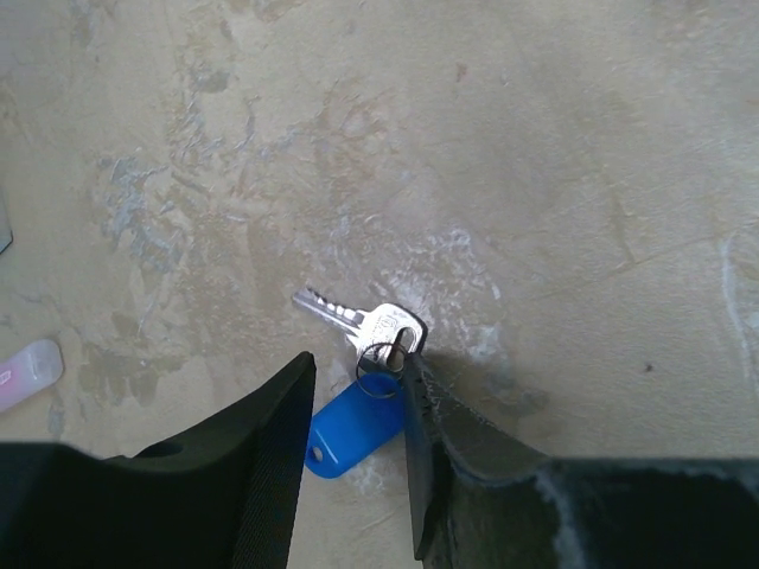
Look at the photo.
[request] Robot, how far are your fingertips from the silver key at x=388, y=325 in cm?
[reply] 1.8 centimetres
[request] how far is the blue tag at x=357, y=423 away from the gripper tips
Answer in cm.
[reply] 1.9 centimetres
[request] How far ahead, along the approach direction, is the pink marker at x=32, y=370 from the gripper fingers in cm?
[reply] 4.3 centimetres
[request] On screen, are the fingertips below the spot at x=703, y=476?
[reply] no
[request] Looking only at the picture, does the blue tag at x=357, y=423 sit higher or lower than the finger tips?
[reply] lower
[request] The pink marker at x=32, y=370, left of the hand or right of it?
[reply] left
